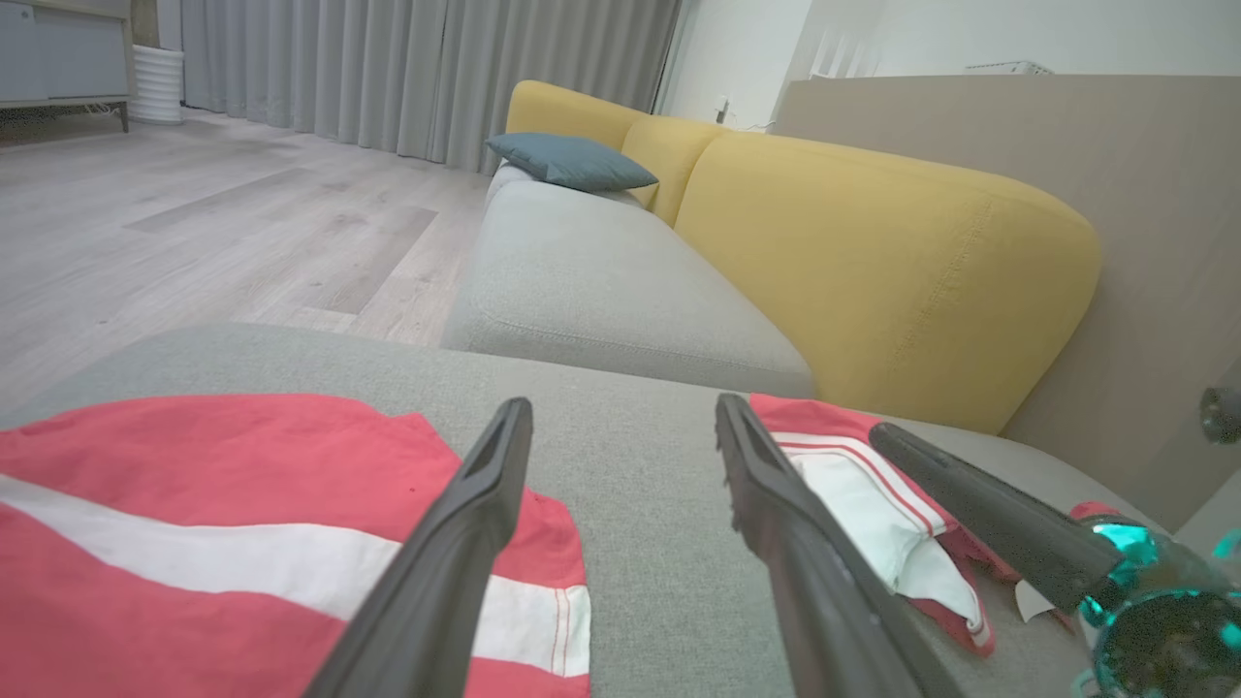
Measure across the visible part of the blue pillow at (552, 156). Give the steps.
True span ≈ 64.8 cm
Edge pixels: (487, 141), (657, 182)
Span in the image = sqrt((657 - 487)^2 + (182 - 141)^2) = 175 px
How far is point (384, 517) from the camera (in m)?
0.216
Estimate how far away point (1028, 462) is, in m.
0.566
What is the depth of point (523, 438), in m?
0.096
